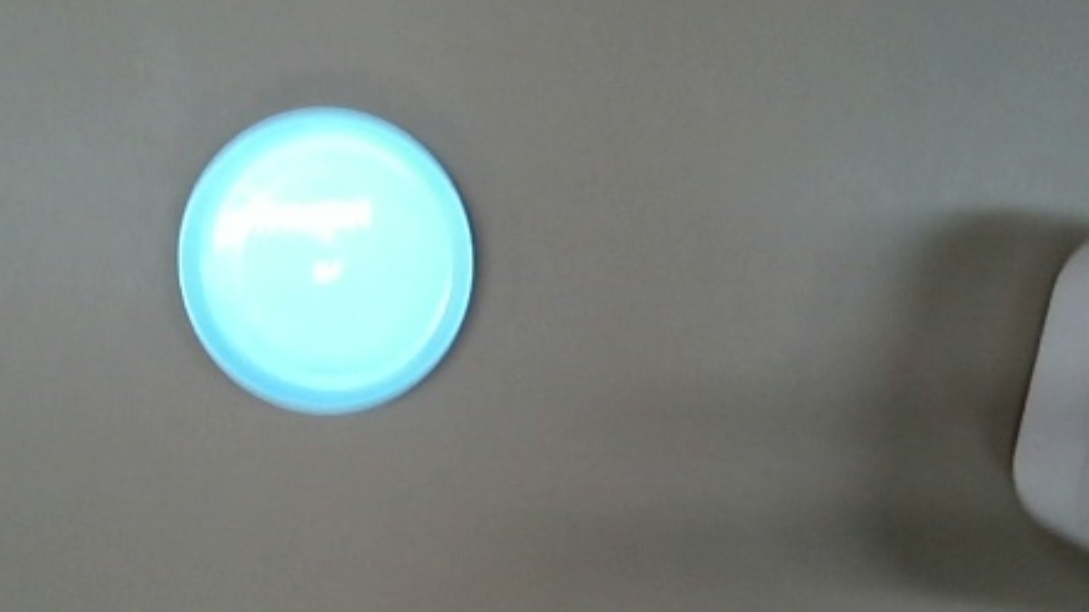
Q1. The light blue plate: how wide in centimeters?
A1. The estimated width of the light blue plate is 18.4 cm.

